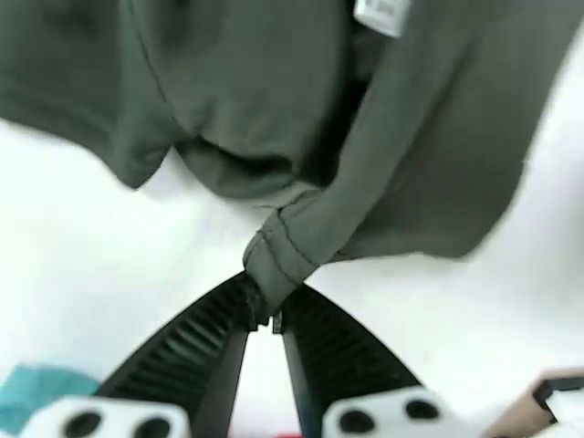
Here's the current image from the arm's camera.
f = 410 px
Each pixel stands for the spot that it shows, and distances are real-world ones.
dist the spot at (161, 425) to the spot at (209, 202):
13.7 cm
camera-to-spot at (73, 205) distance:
19.8 cm
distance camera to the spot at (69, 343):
23.4 cm
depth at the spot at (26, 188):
19.3 cm
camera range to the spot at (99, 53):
16.7 cm
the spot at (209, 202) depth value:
20.0 cm
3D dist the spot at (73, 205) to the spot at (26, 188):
2.2 cm
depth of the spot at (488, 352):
25.1 cm
